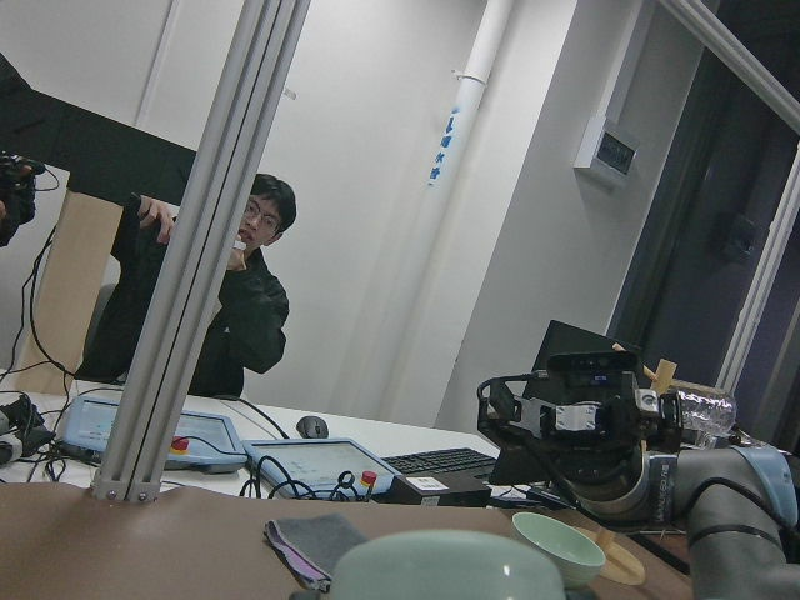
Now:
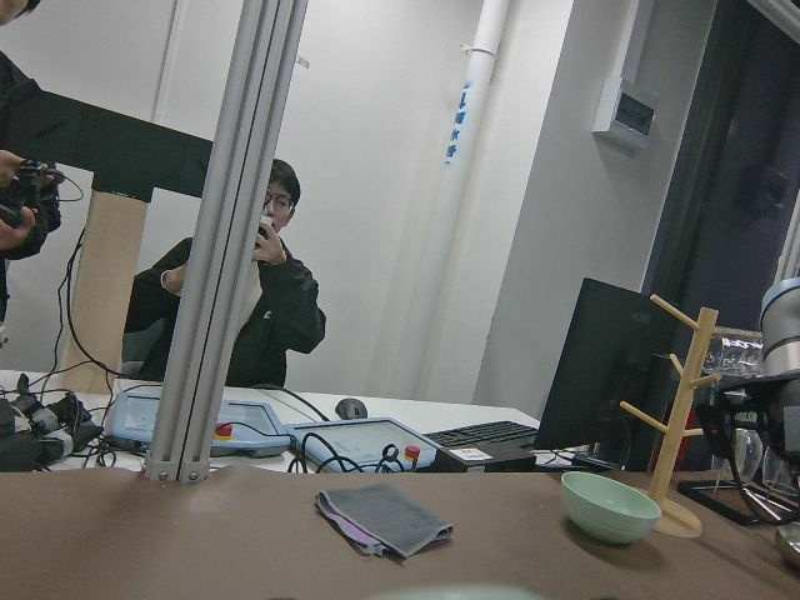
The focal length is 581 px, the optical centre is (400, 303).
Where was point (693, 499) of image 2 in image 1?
[639, 544]
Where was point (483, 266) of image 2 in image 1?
[457, 290]
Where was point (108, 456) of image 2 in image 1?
[57, 464]
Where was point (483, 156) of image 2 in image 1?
[465, 181]
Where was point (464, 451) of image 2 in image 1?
[420, 480]
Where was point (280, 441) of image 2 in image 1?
[237, 459]
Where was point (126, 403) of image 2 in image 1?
[82, 408]
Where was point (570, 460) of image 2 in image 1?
[525, 493]
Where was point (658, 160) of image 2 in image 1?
[635, 199]
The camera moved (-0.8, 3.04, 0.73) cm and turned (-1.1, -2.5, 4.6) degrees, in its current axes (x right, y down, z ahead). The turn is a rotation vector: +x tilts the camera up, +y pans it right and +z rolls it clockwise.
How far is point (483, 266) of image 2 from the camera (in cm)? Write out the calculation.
Match in image 1: (457, 290)
Lens distortion: small
Without the rotation = (457, 290) rotated by (1.1, 2.5, -4.6) degrees = (481, 273)
Shift in y = 273 - 266 = 7 px, too small to triangulate
Depth ≈ 266.9 cm
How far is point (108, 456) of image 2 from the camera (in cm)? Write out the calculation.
Match in image 1: (57, 464)
Lens distortion: small
Without the rotation = (57, 464) rotated by (1.1, 2.5, -4.6) degrees = (105, 474)
Shift in y = 474 - 456 = 18 px
Pixels from centre = 474 - 303 = 171 px
Depth = (focal length · move down - pixels from centre · move ahead) / shift = (581 · 3.04 - 171 · 0.73) / 18 = (1766.24 - 124.83) / 18 = 1641.41 / 18 = 91.2 cm
